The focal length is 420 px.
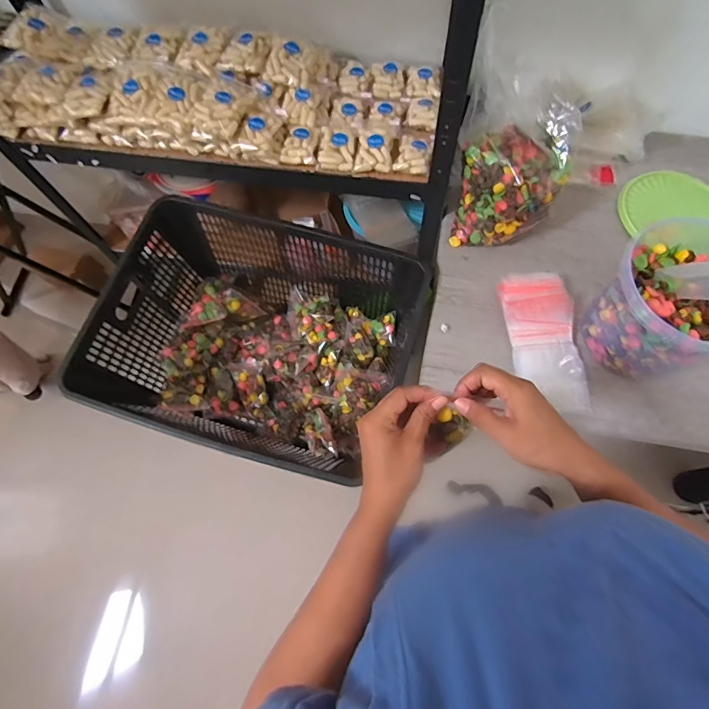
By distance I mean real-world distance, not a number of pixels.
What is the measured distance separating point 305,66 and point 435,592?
33.99 inches

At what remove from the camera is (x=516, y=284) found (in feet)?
2.41

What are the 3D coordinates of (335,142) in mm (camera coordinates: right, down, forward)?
(-34, -383, 763)

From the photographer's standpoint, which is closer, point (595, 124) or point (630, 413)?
point (630, 413)

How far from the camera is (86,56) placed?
0.79 meters

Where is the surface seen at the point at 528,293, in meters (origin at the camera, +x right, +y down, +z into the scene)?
(0.298, -0.105, 0.715)

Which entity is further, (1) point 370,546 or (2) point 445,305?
(2) point 445,305

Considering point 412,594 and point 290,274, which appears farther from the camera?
point 290,274

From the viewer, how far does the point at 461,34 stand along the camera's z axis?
520mm

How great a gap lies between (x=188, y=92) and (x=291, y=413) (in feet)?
2.07

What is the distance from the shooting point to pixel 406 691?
0.21 metres

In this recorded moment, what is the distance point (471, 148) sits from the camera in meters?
0.68

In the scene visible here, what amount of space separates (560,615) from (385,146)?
28.74 inches

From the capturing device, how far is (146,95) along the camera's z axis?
0.74 metres

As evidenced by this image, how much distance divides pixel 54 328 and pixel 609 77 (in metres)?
1.99

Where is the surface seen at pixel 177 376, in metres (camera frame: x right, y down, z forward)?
(-0.371, 0.046, 0.905)

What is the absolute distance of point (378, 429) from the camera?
39.1 centimetres

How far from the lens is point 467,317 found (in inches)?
29.29

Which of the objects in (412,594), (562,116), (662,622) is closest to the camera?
(662,622)

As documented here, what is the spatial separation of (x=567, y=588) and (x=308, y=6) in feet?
3.55

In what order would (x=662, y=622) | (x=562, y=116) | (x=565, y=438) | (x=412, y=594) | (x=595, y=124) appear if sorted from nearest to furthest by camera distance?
(x=662, y=622) < (x=412, y=594) < (x=565, y=438) < (x=562, y=116) < (x=595, y=124)

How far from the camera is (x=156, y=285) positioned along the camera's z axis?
89.1 cm

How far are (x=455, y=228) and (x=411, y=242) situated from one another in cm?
12.7
